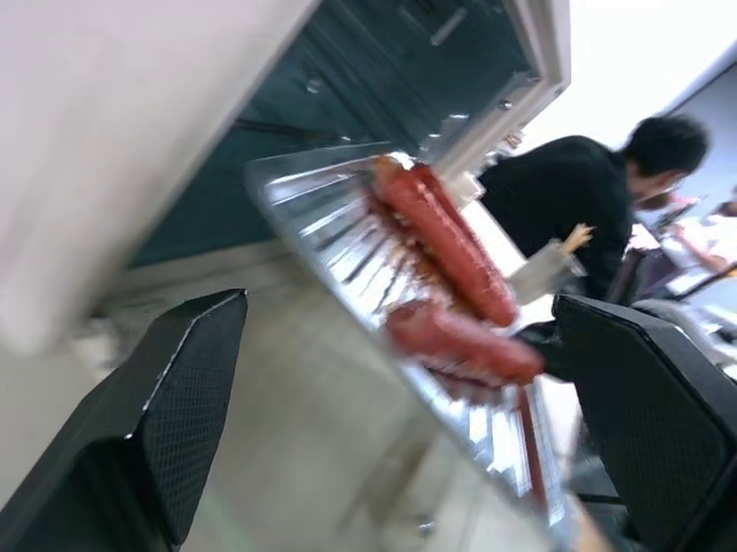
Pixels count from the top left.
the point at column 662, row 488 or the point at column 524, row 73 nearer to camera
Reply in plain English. The point at column 662, row 488 and the point at column 524, row 73 differ in depth, and the closer of them is the point at column 662, row 488.
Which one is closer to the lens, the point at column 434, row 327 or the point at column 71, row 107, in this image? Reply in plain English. The point at column 434, row 327 and the point at column 71, row 107 differ in depth, and the closer of them is the point at column 71, row 107.
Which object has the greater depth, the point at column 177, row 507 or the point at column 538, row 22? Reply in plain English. Of the point at column 177, row 507 and the point at column 538, row 22, the one sitting further away is the point at column 538, row 22.
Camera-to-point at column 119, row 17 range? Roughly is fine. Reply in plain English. By my estimate, the point at column 119, row 17 is 9cm from the camera.
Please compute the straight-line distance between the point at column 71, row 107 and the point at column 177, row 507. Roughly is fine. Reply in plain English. The straight-line distance between the point at column 71, row 107 and the point at column 177, row 507 is 8cm.
